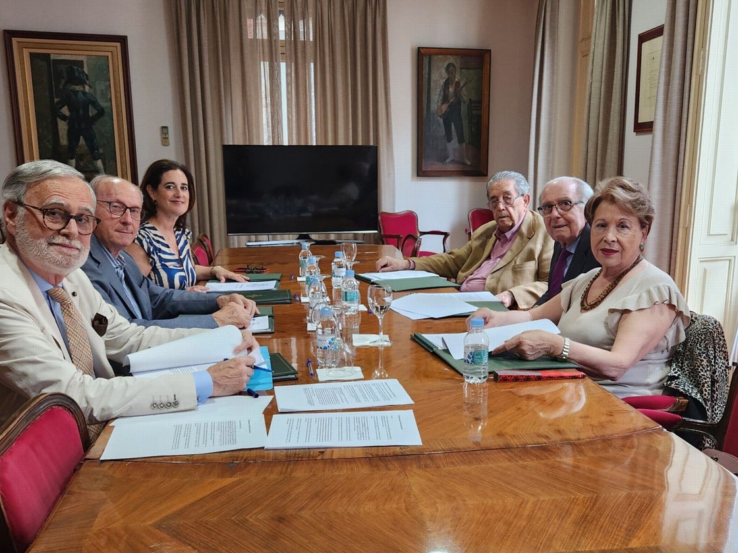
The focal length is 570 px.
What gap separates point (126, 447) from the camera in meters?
1.13

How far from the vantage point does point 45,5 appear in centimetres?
521

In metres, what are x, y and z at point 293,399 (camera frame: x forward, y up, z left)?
(1.35, -0.29, 0.18)

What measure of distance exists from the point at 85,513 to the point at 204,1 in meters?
5.46

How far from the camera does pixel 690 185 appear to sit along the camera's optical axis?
378cm

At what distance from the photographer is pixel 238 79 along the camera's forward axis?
5579 millimetres

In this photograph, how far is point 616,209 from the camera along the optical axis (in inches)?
73.3

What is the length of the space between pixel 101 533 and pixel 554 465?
0.78 metres

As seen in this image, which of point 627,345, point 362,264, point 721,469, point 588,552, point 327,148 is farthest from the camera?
point 327,148

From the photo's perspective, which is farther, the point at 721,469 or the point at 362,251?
the point at 362,251

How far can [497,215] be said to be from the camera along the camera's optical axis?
3.12 metres

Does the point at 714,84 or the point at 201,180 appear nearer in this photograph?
the point at 714,84

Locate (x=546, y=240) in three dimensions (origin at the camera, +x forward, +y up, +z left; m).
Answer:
(3.05, 0.19, -0.94)

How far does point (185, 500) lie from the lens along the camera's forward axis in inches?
37.7

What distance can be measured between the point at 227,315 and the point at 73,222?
26.2 inches

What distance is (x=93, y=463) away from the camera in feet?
3.53

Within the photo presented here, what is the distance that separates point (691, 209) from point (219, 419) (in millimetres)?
3609

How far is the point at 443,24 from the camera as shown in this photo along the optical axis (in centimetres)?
597

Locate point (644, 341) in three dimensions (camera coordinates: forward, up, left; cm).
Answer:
(169, -19, -81)

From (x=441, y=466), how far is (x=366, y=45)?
17.6ft

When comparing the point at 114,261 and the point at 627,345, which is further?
the point at 114,261

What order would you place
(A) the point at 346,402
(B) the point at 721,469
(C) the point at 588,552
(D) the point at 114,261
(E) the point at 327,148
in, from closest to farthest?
(C) the point at 588,552 → (B) the point at 721,469 → (A) the point at 346,402 → (D) the point at 114,261 → (E) the point at 327,148

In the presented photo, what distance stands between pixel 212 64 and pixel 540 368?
501 centimetres
